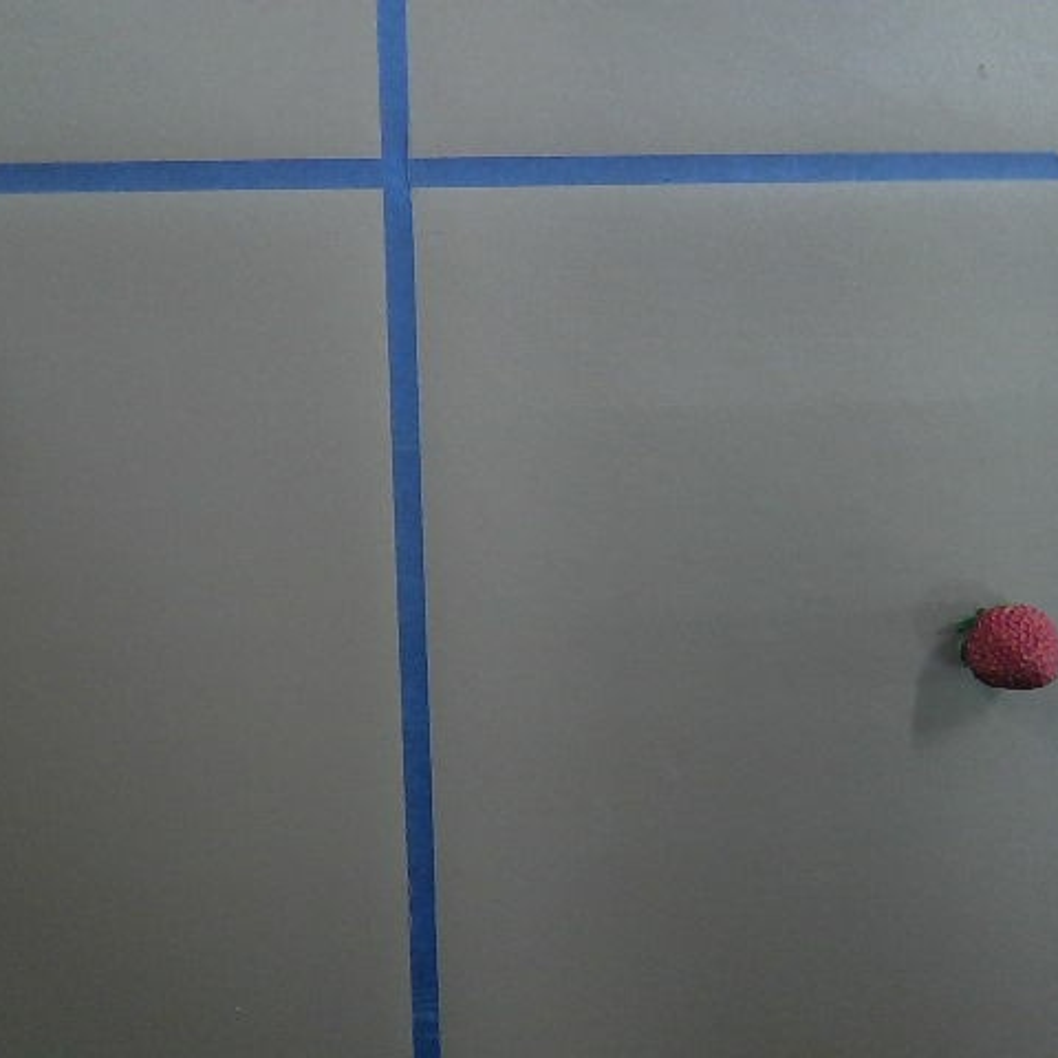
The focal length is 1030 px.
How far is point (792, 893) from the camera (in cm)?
37.6
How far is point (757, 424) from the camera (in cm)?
36.1
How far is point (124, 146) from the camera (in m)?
0.340
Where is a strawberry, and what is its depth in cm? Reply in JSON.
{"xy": [1015, 649], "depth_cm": 34.5}
